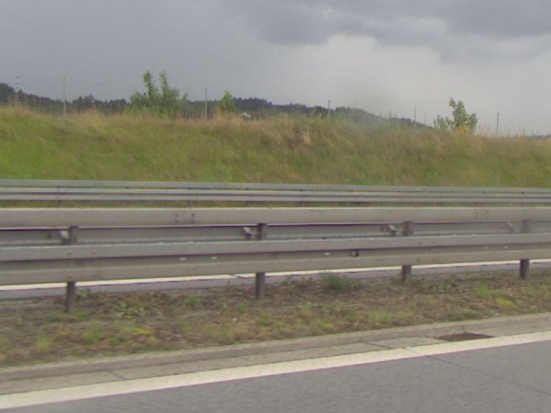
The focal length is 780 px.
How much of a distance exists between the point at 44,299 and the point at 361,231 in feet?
12.4

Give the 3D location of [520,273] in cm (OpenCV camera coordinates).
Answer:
(319, 83, 1017)

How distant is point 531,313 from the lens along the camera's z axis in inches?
337

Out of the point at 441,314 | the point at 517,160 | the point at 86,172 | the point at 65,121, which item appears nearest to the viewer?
the point at 441,314

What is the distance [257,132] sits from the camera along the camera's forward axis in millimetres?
29210

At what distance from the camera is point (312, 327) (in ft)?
24.3

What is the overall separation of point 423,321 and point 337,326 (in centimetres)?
97

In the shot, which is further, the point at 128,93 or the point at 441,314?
the point at 128,93

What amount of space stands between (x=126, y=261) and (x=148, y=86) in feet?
92.7

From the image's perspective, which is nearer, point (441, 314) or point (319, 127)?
point (441, 314)

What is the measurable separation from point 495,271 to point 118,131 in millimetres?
18627

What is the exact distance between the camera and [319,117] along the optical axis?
31.2m

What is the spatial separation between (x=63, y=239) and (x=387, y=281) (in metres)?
3.76

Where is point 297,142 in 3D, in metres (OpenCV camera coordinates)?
(0.84, -2.35, 29.55)

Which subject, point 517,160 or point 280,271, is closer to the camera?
point 280,271

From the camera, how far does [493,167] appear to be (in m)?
33.3

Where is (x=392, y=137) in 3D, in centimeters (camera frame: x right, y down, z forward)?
(486, -273, 3210)

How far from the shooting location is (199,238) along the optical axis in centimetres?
755

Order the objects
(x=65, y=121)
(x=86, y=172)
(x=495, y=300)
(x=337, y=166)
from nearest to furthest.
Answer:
(x=495, y=300) → (x=86, y=172) → (x=65, y=121) → (x=337, y=166)

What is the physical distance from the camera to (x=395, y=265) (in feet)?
34.3

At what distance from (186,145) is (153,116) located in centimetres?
190

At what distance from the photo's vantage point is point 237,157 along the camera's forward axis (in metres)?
27.6

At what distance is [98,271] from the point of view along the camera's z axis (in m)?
7.07
